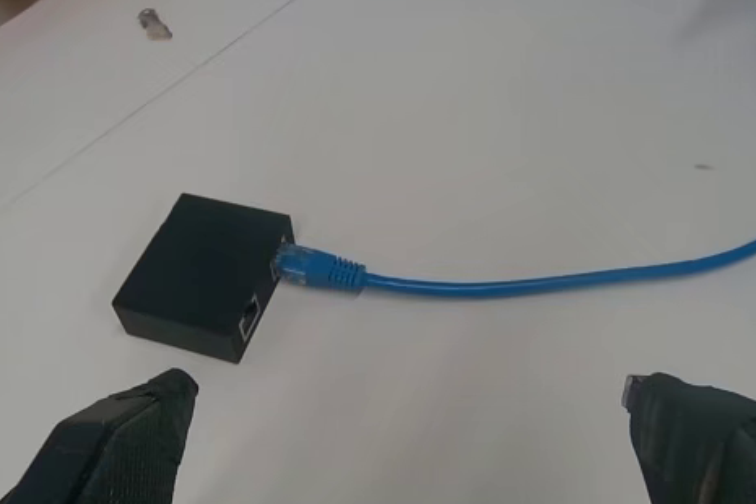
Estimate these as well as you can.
the small black box at <197, 290> measured width	4.6 cm.
the small black box at <197, 290> camera distance	20.7 cm.
